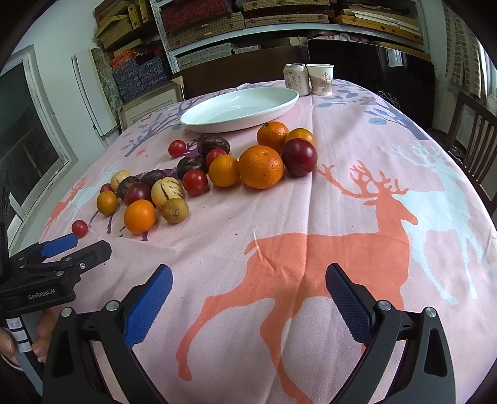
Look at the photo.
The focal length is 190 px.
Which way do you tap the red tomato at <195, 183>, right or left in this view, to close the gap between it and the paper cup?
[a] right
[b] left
a

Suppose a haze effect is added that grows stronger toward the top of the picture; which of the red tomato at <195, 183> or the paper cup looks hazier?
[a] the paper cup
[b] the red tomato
a

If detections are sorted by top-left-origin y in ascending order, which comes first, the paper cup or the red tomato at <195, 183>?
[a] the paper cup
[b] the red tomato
a

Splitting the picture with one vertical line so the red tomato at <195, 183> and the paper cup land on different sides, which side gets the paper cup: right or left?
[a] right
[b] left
a

